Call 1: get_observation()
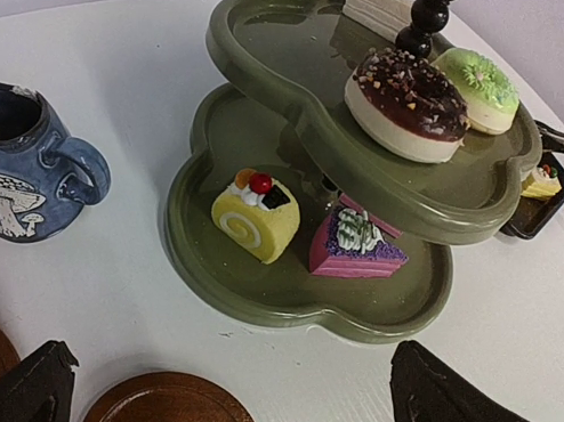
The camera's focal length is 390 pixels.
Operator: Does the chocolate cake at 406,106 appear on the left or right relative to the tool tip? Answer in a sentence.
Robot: With respect to the fingers, the chocolate cake at 406,106 is located on the right.
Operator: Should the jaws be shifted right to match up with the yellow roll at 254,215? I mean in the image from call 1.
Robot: Yes.
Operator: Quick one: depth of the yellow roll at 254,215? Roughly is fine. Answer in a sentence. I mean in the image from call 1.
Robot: The distance from the camera to the yellow roll at 254,215 is 0.25 m.
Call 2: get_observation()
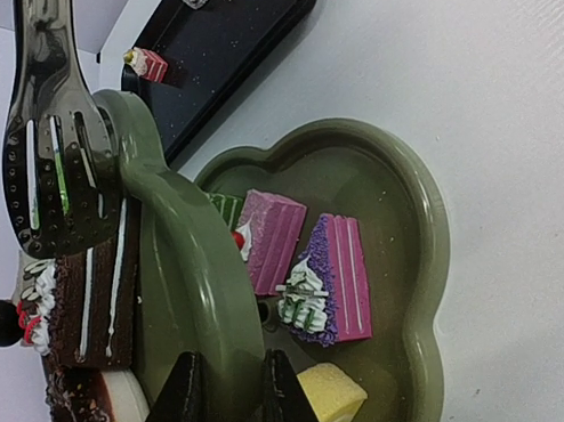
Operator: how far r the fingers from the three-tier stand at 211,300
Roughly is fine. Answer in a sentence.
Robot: The three-tier stand at 211,300 lies roughly 0.02 m from the fingertips.
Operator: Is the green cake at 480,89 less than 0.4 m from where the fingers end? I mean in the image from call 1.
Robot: Yes.
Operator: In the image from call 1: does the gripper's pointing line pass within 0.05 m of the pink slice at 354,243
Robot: No.
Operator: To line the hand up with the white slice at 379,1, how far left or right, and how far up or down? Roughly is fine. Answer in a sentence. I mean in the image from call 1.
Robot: In the plane at right angles to the fingers, the tool must move to align with the white slice at 379,1 by 0.11 m to the right and 0.09 m up.
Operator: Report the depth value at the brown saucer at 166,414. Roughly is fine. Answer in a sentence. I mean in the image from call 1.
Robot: The range from the camera to the brown saucer at 166,414 is 0.20 m.
